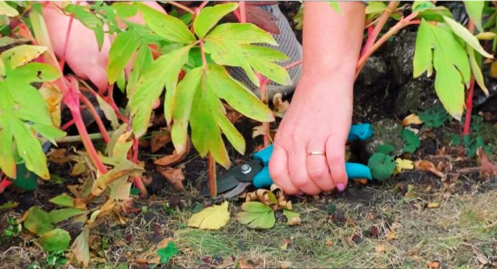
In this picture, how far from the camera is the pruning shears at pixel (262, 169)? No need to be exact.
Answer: About 112cm from the camera.
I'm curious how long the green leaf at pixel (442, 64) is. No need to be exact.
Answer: Around 11cm, longest side.
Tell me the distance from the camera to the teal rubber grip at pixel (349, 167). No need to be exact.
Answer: It's 109cm away.
